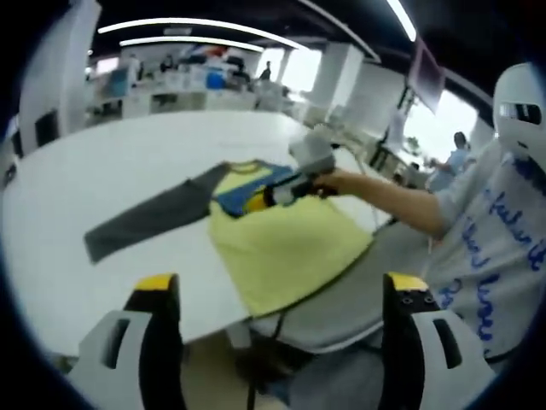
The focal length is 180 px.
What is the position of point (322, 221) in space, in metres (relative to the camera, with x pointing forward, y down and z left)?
(0.462, 0.056, -0.111)

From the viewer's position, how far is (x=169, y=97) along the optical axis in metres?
3.61

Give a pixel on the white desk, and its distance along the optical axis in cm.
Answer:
(129,163), 43.4 cm

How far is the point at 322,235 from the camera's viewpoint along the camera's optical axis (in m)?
0.42

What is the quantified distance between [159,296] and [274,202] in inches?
10.35

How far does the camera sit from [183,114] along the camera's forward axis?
92.2 centimetres

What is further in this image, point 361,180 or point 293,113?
point 293,113

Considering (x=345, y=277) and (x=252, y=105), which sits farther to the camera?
(x=252, y=105)

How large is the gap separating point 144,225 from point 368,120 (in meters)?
5.53

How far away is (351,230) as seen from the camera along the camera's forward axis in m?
0.46

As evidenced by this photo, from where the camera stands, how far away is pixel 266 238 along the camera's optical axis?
373 mm

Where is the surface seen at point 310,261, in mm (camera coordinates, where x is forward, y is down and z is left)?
(353, 126, -63)

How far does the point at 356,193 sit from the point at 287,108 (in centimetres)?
267.5

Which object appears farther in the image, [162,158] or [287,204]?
[162,158]

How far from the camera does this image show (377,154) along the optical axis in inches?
43.29

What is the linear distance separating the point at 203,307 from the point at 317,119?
461.5 cm

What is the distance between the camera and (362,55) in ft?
11.05

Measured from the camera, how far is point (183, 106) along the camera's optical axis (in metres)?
3.56
